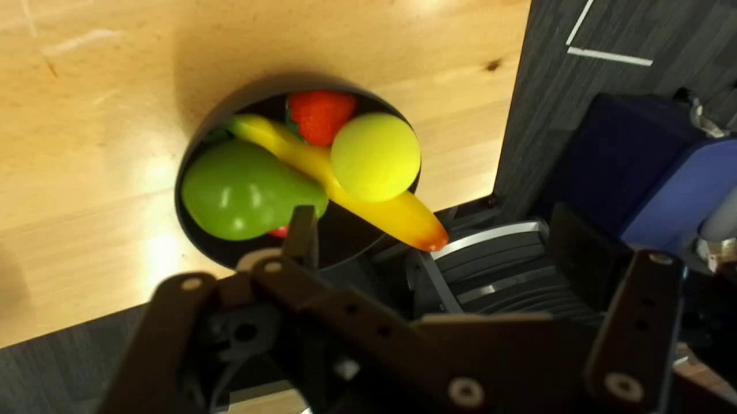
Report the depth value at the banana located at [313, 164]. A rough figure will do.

12 in

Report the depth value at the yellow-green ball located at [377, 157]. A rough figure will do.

11 in

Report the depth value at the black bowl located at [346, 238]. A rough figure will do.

14 in

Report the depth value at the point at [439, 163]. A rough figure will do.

17 in

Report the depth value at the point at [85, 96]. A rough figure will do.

10 in

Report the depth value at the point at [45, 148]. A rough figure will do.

11 in

